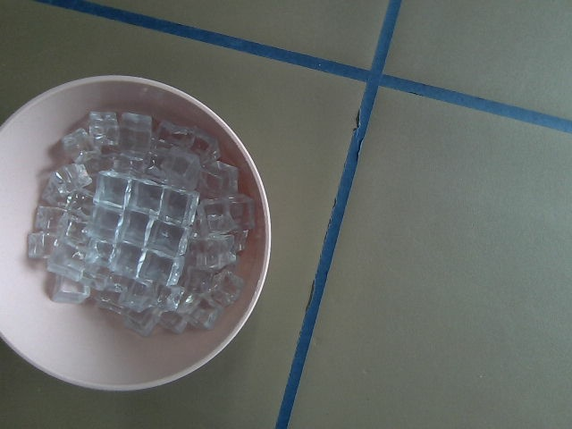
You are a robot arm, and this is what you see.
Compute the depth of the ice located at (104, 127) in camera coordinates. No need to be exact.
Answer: 0.30 meters
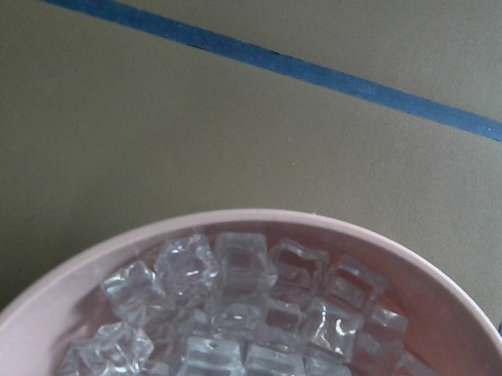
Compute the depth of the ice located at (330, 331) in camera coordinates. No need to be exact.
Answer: 0.18 meters
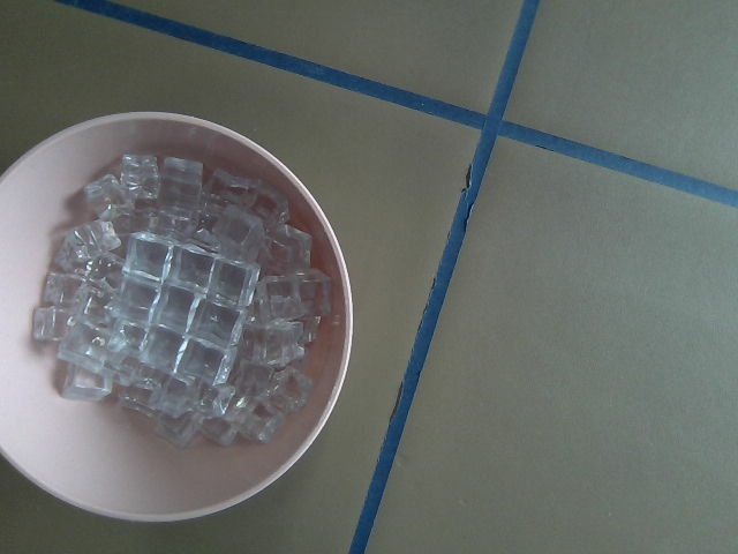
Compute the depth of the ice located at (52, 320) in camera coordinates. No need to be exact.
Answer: 0.31 meters
